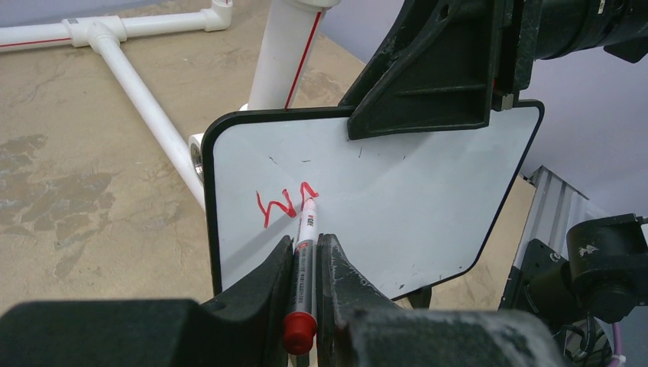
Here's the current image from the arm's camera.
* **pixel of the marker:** (308,229)
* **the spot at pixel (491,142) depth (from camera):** 284 mm.
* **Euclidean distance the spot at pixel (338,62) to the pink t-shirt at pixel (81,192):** Not in view.
